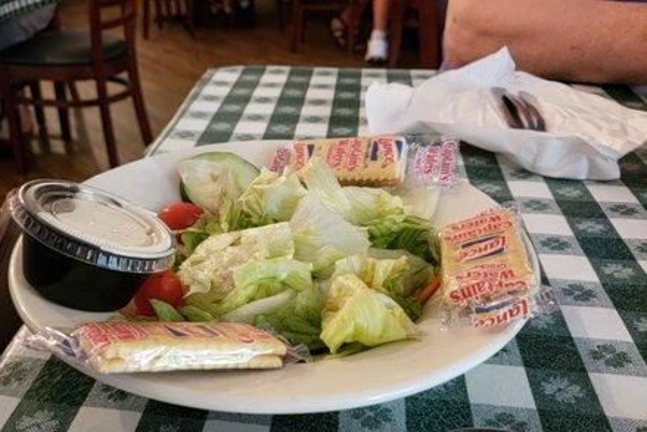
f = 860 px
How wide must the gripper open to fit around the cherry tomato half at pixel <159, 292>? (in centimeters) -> Looks like 2.4 centimeters.
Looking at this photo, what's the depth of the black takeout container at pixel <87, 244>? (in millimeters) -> I'd say 357 millimeters.
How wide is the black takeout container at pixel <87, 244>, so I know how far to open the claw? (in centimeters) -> Roughly 7.0 centimeters.
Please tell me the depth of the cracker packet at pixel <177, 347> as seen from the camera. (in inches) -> 13.0 inches from the camera.
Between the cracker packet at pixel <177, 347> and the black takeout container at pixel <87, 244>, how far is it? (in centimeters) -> Just about 6.3 centimeters.
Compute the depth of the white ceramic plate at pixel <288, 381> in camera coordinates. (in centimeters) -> About 33.7 centimeters.
